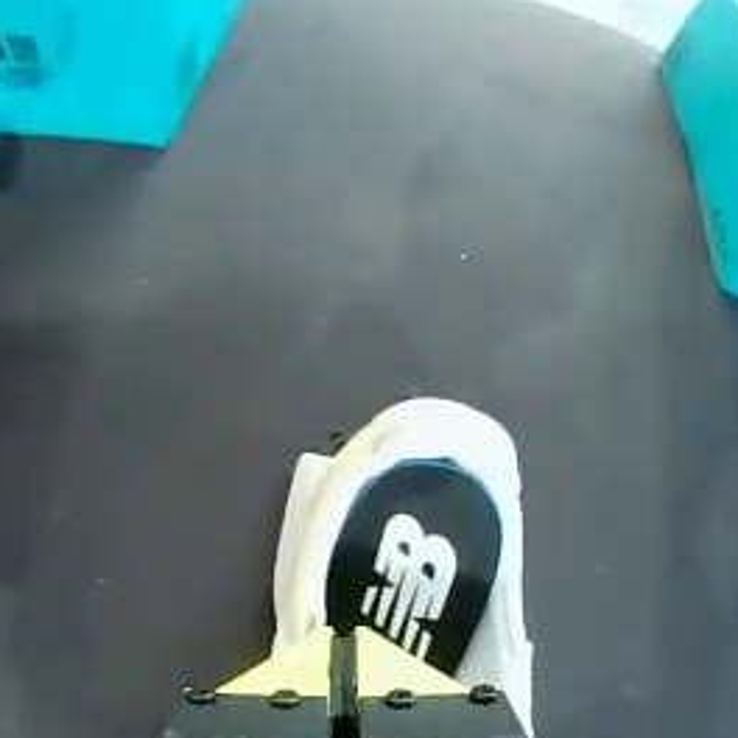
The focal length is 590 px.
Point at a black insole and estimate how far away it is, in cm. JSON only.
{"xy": [420, 546], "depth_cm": 20.3}
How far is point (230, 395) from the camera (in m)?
0.297
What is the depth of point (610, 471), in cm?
31.7
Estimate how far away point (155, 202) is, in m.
0.325
